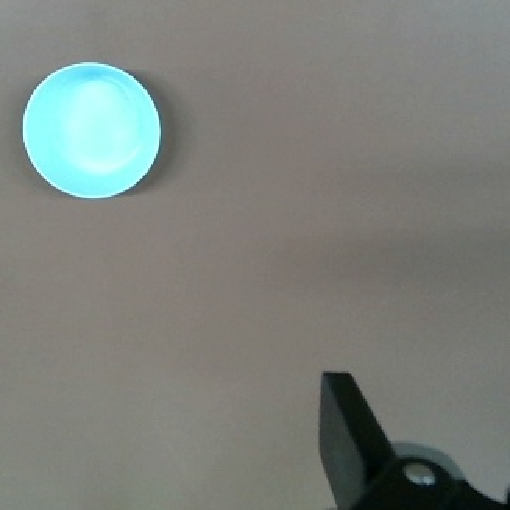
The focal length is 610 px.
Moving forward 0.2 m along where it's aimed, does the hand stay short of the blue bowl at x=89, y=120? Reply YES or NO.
YES
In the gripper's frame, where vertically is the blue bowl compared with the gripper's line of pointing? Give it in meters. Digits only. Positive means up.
0.055
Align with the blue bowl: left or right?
left
